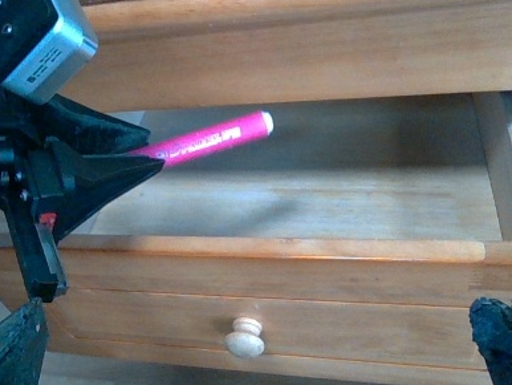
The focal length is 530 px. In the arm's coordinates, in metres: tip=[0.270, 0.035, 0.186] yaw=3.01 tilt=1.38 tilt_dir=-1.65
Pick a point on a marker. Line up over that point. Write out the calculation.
Marker: pixel (208, 137)
Going straight down, the gripper lands: below the picture
Gap right in the picture ≈ -0.032 m
Gap up in the picture ≈ 0.191 m
Picture right, in the arm's axes = (cos(yaw), sin(yaw)) = (cos(3.01), sin(3.01)) = (-0.991, 0.131)
Picture up, in the arm's axes = (-sin(yaw), cos(yaw)) = (-0.131, -0.991)
Move = gap right × picture right + gap up × picture up = -0.032 × (-0.991, 0.131) + 0.191 × (-0.131, -0.991) = (0.007, -0.193) m
Goal = tip + move = (0.270, 0.035) + (0.007, -0.193) = (0.277, -0.158) m
Distance to move = √(0.007² + (-0.193)²) = 0.193 m
Lined up before the move (within 0.02 m)? 0.193 ≥ 0.02, so no
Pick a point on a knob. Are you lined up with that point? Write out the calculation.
Knob: pixel (244, 337)
Going straight down, the gripper lands: below the picture
Gap right in the picture ≈ -0.033 m
Gap up in the picture ≈ 0.119 m
Picture right, in the arm's axes = (cos(yaw), sin(yaw)) = (cos(3.01), sin(3.01)) = (-0.991, 0.131)
Picture up, in the arm's axes = (-sin(yaw), cos(yaw)) = (-0.131, -0.991)
Move = gap right × picture right + gap up × picture up = -0.033 × (-0.991, 0.131) + 0.119 × (-0.131, -0.991) = (0.017, -0.122) m
Goal = tip + move = (0.270, 0.035) + (0.017, -0.122) = (0.287, -0.087) m
Distance to move = √(0.017² + (-0.122)²) = 0.123 m
Lined up (within 0.02 m)? 0.123 ≥ 0.02, so no
